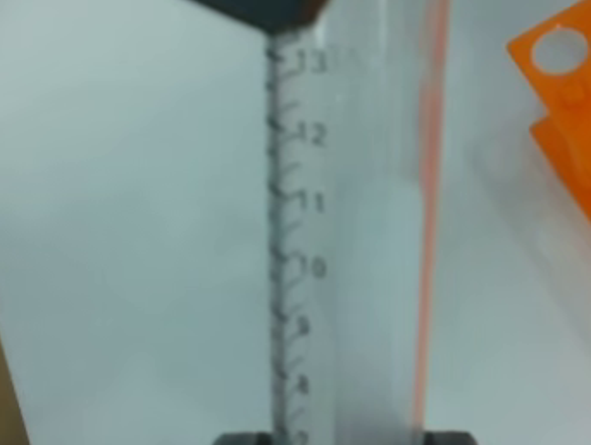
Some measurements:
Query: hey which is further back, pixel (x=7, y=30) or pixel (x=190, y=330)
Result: pixel (x=7, y=30)
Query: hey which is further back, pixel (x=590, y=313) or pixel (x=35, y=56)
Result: pixel (x=35, y=56)
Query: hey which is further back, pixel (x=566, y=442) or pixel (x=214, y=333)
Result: pixel (x=214, y=333)
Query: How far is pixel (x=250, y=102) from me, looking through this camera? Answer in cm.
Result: 42.2 centimeters
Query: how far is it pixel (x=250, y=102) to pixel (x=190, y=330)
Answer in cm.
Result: 9.7 centimeters
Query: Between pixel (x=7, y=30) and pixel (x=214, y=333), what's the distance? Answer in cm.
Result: 19.3 centimeters
